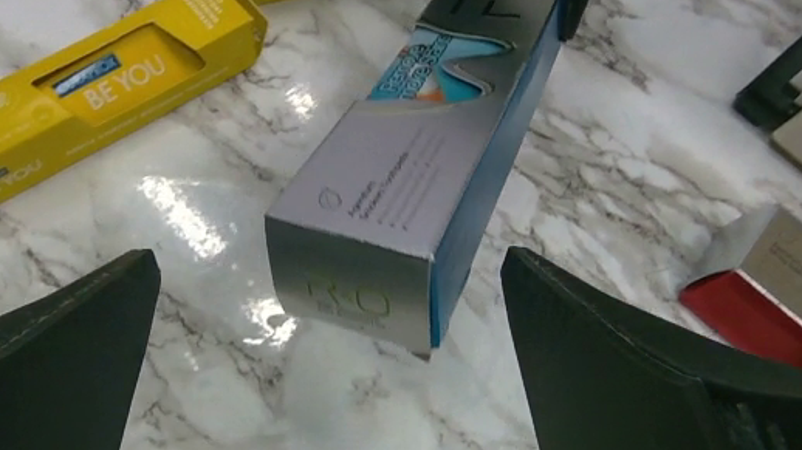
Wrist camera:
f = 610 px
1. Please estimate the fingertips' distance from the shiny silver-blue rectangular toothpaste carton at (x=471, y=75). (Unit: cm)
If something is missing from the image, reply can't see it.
8.3
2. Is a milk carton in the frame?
No
